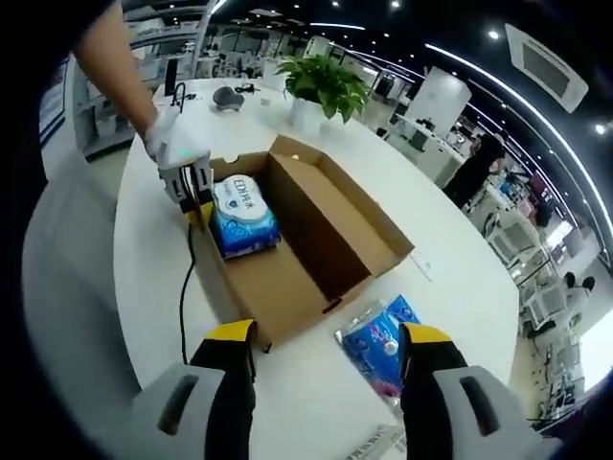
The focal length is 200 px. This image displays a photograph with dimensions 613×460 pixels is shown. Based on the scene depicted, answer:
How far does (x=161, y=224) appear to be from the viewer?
0.880 ft

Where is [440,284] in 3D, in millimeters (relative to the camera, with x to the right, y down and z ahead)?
(284, 121, 419)

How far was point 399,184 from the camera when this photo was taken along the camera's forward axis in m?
0.689

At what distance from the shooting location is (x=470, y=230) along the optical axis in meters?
0.724

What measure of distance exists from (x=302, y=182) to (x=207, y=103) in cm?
76.7

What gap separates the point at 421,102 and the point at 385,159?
522.1 cm

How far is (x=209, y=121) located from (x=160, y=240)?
520 millimetres

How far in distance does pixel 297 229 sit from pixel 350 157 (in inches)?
17.93

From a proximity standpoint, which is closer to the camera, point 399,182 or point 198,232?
point 198,232

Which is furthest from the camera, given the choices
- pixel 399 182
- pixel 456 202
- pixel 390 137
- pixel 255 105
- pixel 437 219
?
pixel 390 137

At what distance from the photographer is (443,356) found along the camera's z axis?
6.4cm

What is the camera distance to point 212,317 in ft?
0.727

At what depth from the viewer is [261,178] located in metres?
0.375

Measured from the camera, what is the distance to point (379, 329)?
232mm

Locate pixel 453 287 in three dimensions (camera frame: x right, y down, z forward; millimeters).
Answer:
(337, 139, 429)

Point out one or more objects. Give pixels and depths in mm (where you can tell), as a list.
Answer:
- green plant [326, 86]: 558 mm
- open brown cardboard box [316, 240]: 306 mm
- round white bench [144, 249]

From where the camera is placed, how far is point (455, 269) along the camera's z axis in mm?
483

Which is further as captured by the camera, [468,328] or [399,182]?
[399,182]
